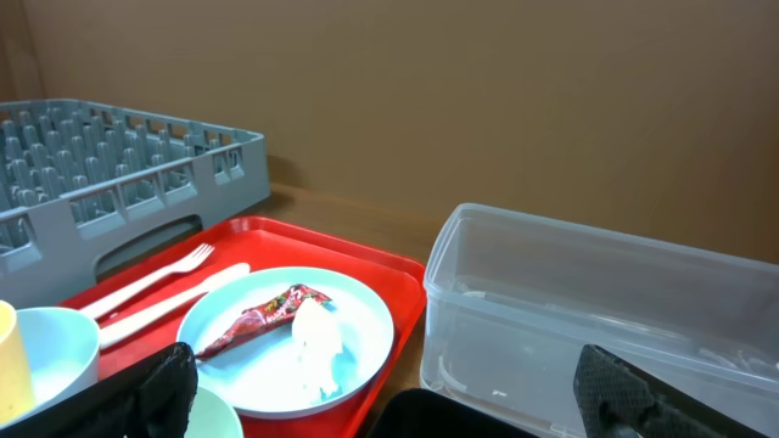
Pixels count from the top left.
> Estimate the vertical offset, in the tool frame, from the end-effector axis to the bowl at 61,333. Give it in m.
0.136 down
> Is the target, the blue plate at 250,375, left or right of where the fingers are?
left
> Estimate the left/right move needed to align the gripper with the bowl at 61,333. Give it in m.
0.251 left
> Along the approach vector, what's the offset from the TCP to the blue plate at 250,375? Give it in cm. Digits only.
16.3
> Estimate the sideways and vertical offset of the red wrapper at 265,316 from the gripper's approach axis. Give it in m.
0.113 left; 0.166 down
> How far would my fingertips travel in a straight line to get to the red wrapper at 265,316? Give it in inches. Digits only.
11.8
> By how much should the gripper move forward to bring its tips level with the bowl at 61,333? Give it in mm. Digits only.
164
